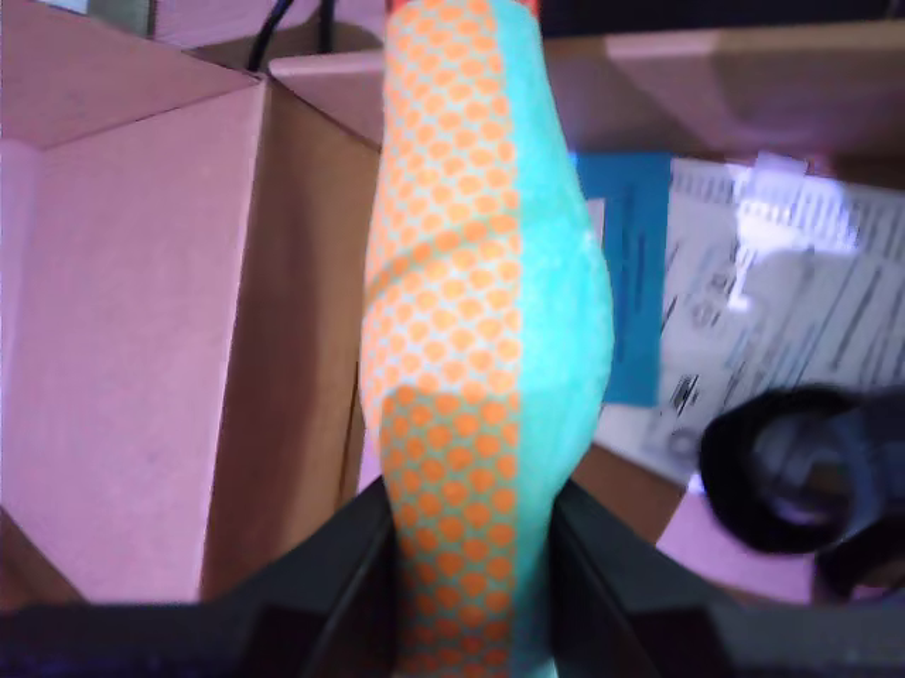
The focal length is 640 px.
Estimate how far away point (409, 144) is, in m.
0.109
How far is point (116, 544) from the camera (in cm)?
21.4
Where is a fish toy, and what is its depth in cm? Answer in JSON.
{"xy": [481, 325], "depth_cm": 9.7}
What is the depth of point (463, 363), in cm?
9.6
